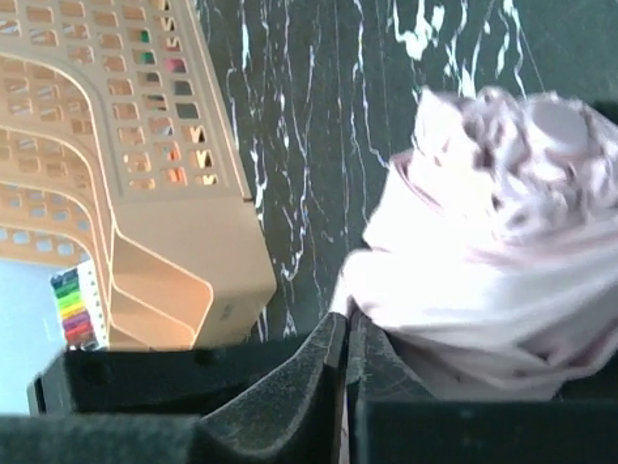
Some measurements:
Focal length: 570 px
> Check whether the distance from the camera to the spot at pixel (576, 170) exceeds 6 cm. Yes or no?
yes
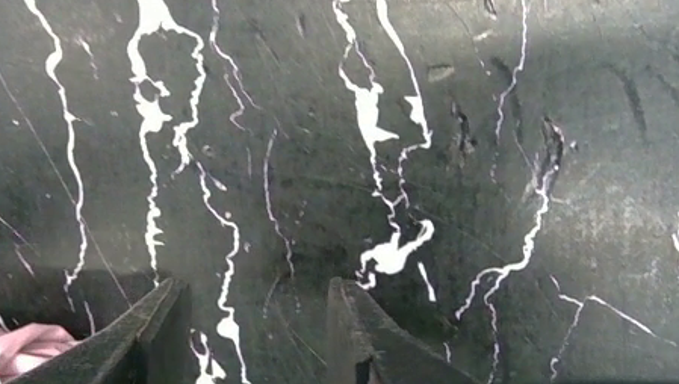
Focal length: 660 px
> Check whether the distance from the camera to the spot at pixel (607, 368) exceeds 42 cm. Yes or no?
no
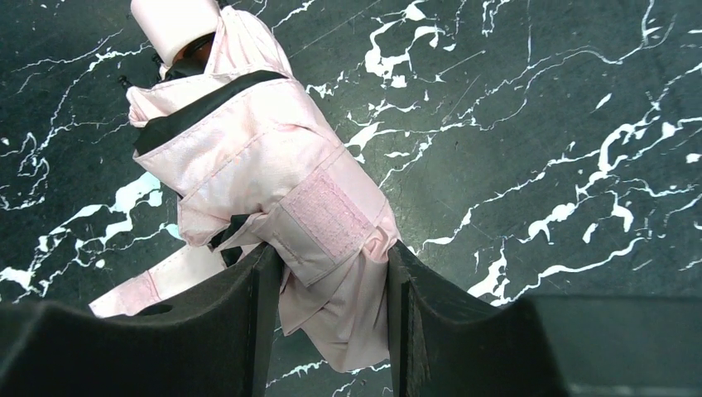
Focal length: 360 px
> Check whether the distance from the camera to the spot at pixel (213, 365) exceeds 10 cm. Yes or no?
no
